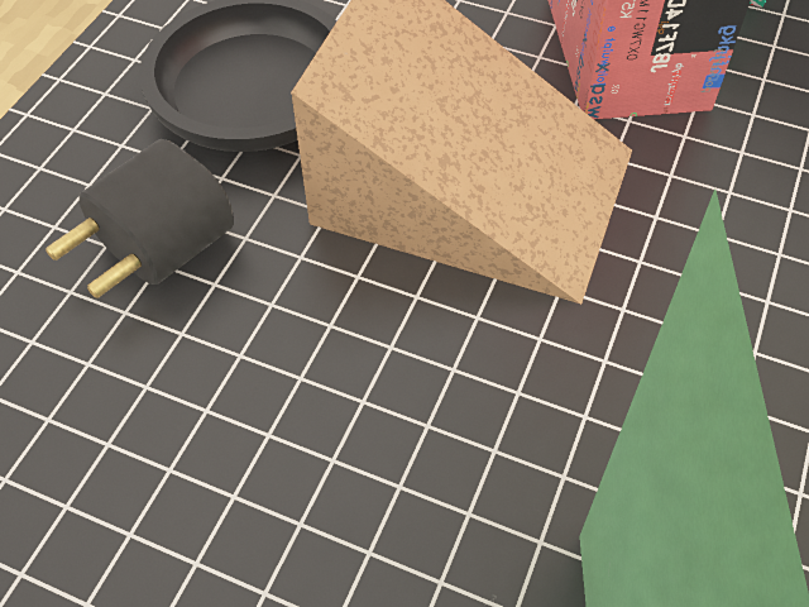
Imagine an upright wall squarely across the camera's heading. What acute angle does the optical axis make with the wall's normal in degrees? 55°
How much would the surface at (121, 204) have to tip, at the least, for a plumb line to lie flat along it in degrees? 90°
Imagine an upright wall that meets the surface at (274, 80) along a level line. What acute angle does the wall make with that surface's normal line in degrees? 0°
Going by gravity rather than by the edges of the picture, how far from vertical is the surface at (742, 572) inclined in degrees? 0°
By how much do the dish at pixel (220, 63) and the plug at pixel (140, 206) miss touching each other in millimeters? 12 mm
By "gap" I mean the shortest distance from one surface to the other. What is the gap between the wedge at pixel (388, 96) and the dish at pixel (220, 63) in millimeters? 6 mm
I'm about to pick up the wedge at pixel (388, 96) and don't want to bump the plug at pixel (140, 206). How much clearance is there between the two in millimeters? 21 mm
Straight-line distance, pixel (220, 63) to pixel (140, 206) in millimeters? 86 mm
